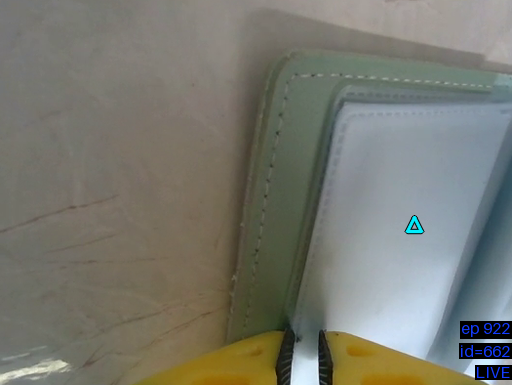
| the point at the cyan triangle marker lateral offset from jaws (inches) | 1.1 to the right |
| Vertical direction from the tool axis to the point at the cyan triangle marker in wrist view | up |
